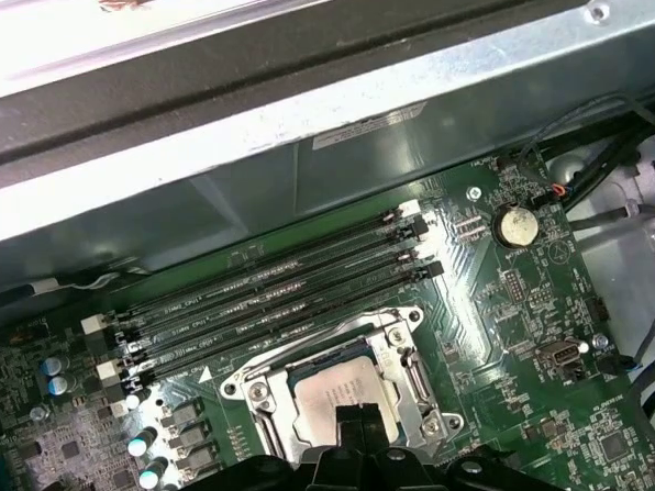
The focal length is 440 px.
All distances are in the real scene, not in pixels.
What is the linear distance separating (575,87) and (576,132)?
10.9cm

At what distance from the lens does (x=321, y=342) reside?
20.6cm

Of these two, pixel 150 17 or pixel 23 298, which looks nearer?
pixel 23 298

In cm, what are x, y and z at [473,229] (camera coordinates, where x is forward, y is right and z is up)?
(22.1, 7.4, 0.8)

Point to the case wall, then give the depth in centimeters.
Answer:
[314,171], 13.4 centimeters

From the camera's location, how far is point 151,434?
0.197 meters

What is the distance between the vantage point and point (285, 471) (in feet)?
0.338

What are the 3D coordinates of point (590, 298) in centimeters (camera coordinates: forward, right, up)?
(22.3, 13.7, -2.7)

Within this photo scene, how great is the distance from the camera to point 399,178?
20.0 centimetres

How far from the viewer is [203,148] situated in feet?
0.205

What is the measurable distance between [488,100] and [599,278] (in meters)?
0.165

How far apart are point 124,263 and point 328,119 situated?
13.7cm

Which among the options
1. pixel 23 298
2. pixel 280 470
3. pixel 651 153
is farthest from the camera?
pixel 651 153

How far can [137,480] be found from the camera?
0.639ft

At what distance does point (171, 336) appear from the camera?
20.1cm

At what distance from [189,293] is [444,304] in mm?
123

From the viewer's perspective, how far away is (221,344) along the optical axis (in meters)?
0.203

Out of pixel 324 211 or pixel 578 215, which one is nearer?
pixel 324 211
